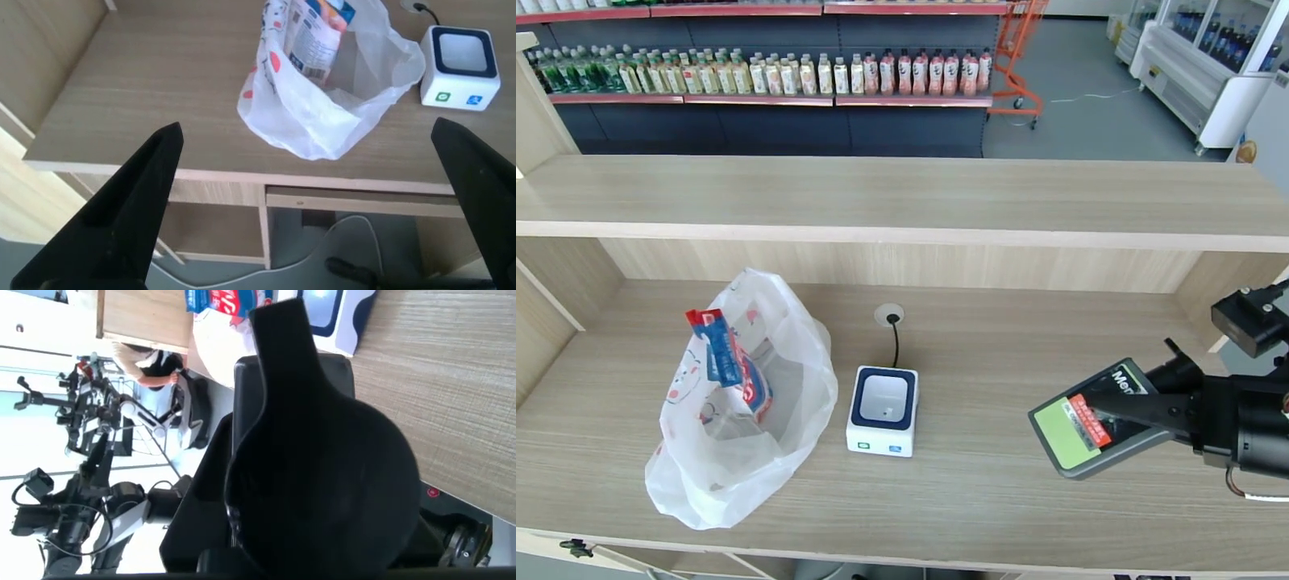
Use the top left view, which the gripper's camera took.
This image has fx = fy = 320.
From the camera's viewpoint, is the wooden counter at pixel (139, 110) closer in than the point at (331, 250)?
yes
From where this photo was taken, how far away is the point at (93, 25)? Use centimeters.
56.2 centimeters
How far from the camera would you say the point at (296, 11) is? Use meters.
0.445 meters
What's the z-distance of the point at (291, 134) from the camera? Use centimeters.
38.2 centimeters
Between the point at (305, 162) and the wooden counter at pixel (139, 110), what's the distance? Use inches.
9.4 inches
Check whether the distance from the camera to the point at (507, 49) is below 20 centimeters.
no
